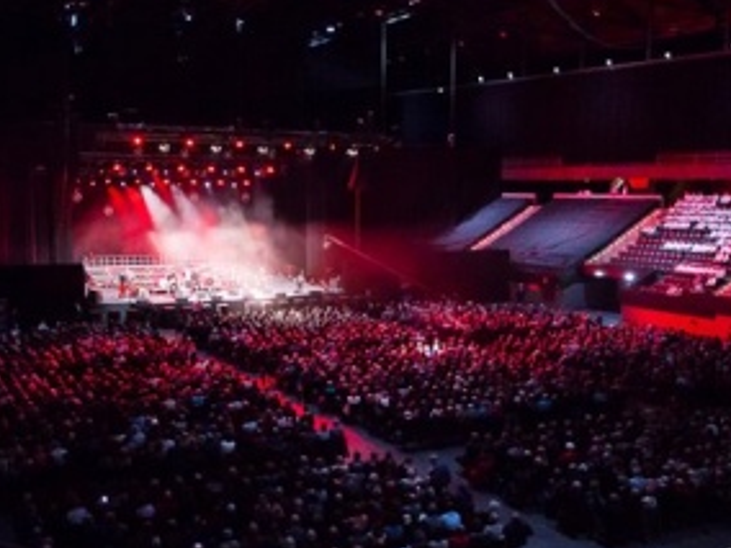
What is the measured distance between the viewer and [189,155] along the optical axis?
92.1 feet

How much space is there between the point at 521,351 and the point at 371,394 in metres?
4.67

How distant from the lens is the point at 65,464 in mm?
11878

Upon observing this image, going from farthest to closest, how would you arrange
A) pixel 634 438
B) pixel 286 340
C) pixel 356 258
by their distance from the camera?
pixel 356 258, pixel 286 340, pixel 634 438

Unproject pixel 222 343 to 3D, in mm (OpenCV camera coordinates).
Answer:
(-3412, 1666, 21169)

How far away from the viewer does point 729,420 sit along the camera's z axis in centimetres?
1524

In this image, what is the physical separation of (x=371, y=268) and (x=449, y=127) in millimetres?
8881

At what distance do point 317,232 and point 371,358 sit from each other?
15.6 metres

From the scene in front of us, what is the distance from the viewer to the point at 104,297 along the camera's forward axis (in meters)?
28.1

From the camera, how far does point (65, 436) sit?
12645 mm

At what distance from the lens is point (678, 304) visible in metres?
25.4

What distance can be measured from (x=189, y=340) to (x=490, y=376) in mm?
7781

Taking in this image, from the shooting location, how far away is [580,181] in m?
34.6

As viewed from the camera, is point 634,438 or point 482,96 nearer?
point 634,438

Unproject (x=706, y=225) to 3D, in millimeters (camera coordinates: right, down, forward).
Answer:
(10437, -1447, 28664)

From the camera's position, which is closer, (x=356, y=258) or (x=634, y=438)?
(x=634, y=438)

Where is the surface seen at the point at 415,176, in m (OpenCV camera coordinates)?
(1.80, -3.61, 34.33)

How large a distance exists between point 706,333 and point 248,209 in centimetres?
1759

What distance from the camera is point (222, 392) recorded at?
15.6m

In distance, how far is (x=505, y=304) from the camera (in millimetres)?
29338

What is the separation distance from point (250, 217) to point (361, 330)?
47.1 feet

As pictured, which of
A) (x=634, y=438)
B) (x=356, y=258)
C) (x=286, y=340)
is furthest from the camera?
(x=356, y=258)
